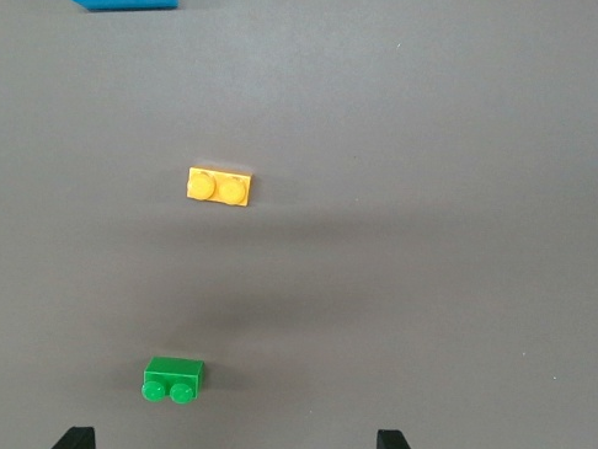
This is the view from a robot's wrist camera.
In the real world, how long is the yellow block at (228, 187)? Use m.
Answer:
0.062
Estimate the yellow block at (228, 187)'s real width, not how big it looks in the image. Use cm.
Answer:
3.1
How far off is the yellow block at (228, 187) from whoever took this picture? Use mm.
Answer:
481
